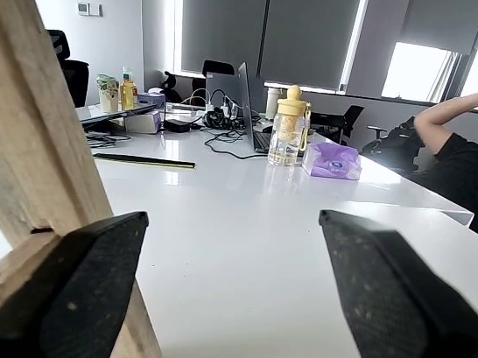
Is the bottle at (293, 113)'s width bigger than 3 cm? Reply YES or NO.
YES
